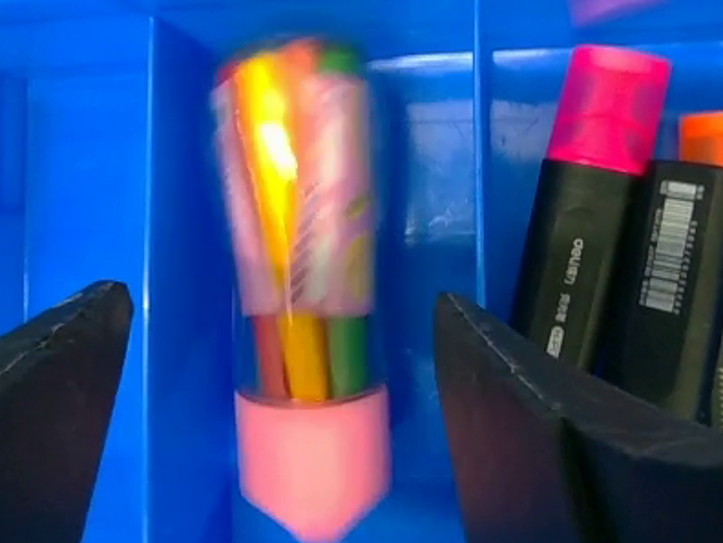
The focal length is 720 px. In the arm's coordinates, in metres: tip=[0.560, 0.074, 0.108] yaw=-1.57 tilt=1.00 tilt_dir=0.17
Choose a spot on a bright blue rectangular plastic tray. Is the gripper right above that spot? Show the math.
Bright blue rectangular plastic tray: at (6, 147)
Going straight down, the gripper lands at: (310, 304)
Gap right in the image ≈ -0.120 m
Gap up in the image ≈ 0.053 m
Image right, in the arm's axes = (cos(yaw), sin(yaw)) = (cos(-1.57), sin(-1.57)) = (0.001, -1.000)
Image up, in the arm's axes = (-sin(yaw), cos(yaw)) = (1.000, 0.001)
Move = gap right * image right + gap up * image up = -0.120 * (0.001, -1.000) + 0.053 * (1.000, 0.001) = (0.053, 0.120) m
Goal = tip + move = (0.560, 0.074) + (0.053, 0.120) = (0.613, 0.194) m
Distance to move = sqrt(0.053^2 + 0.120^2) = 0.131 m
Lined up (within 0.02 m)? 0.131 >= 0.02, so no
